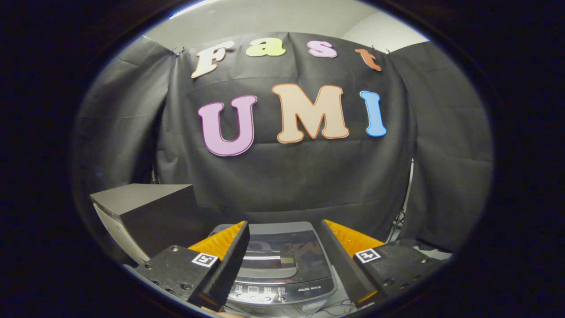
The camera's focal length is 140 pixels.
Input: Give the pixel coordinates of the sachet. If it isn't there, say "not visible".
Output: not visible
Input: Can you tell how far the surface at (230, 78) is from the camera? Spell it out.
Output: Fifty-eight centimetres
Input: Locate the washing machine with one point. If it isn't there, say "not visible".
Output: (282, 269)
